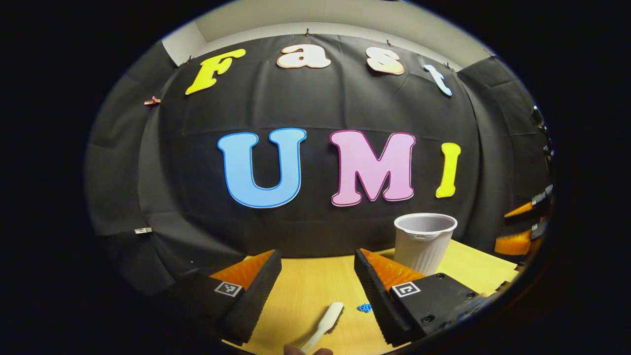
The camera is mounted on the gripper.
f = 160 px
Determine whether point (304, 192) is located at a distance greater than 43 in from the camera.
No
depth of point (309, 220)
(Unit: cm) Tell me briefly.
The estimated depth of point (309, 220) from the camera is 51.8 cm.
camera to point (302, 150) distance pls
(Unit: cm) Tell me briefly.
The camera is separated from point (302, 150) by 48.2 cm.
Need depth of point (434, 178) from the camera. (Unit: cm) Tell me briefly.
From the lens, point (434, 178) is about 53.8 cm away.
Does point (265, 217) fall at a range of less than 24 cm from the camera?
No
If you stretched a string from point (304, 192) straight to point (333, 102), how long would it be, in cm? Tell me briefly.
Going straight from point (304, 192) to point (333, 102) covers 35.3 cm.
